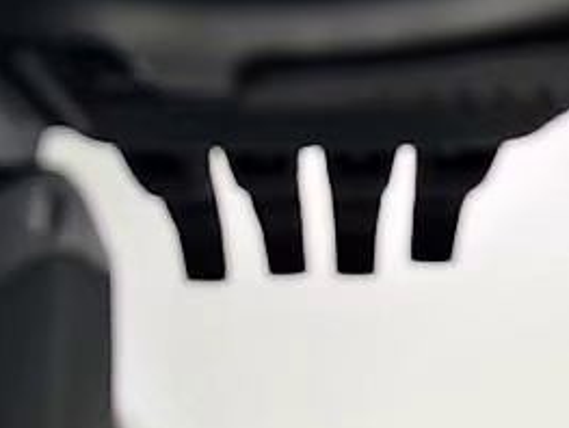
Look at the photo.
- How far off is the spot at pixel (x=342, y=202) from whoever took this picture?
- Around 128 millimeters.
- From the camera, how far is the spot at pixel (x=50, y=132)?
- 76 millimeters or so.
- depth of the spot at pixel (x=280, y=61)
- Maybe 65 millimeters.
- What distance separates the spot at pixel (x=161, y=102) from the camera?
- It's 72 millimeters away.
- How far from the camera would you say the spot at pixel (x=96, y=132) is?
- That's 76 millimeters.
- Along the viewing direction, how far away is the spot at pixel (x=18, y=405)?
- The spot at pixel (x=18, y=405) sits about 70 millimeters away.
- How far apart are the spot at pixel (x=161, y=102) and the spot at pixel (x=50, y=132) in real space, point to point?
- Straight line: 14 millimeters.
